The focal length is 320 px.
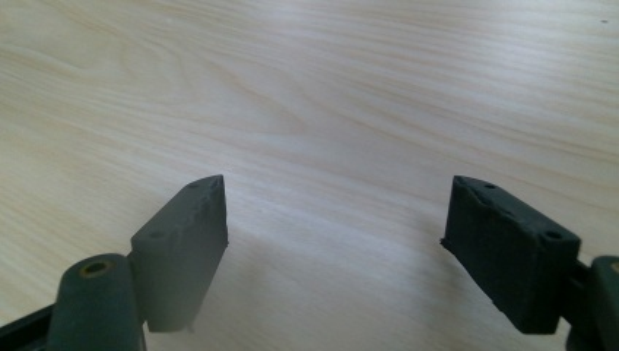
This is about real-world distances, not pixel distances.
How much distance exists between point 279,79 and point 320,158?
0.049 metres

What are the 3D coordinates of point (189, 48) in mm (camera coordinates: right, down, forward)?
(-63, -68, 168)

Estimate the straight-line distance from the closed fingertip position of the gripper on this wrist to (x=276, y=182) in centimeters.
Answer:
2.7

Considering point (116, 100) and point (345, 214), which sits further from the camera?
point (116, 100)

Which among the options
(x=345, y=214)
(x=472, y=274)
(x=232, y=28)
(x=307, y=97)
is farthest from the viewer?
(x=232, y=28)

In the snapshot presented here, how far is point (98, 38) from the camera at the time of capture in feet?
0.589

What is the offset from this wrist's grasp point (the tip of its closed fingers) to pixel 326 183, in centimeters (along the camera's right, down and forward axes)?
(-0.2, -0.5, 1.3)

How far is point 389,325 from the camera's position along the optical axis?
0.330 ft

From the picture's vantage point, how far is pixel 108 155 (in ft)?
0.463

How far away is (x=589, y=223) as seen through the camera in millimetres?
109

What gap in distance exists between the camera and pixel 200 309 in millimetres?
107

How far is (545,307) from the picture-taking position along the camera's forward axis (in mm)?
65

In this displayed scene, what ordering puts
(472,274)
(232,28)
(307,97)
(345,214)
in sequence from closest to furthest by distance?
(472,274), (345,214), (307,97), (232,28)

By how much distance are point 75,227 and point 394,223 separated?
0.126 metres

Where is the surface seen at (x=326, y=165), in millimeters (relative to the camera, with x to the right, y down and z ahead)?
(7, -4, 129)

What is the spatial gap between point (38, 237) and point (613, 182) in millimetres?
221

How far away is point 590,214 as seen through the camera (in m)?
0.111

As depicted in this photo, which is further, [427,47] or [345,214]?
[427,47]

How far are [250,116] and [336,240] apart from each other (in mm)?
69

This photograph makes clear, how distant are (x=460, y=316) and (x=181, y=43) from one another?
179mm

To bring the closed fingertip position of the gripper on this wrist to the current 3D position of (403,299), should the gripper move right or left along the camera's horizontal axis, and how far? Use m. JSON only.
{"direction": "right", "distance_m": 0.022}

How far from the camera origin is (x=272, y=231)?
0.389 ft

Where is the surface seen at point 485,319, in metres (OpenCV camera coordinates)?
(0.056, 0.045, 0.099)

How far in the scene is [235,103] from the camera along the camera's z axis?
14.8 centimetres

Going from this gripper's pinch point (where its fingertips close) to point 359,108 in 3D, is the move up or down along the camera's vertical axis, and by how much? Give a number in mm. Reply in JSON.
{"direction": "up", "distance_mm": 38}

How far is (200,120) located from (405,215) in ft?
0.322

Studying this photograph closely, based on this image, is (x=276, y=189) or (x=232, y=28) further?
(x=232, y=28)
